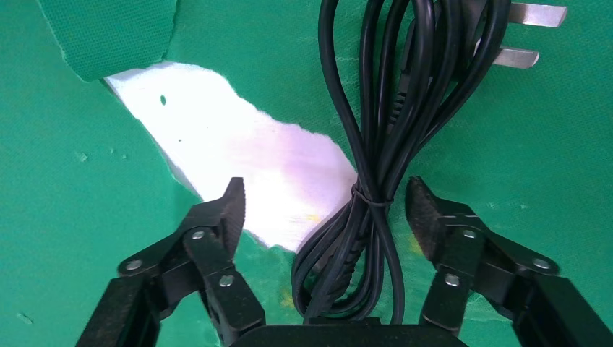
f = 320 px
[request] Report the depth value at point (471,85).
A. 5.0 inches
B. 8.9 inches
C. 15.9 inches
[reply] A.
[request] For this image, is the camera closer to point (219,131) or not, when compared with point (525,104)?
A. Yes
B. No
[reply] B.
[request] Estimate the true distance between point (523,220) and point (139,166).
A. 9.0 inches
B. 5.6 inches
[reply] A.
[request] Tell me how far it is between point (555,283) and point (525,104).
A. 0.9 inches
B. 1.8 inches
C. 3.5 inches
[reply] C.
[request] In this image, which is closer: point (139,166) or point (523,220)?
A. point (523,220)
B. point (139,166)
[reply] A.
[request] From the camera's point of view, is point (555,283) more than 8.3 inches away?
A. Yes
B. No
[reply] B.
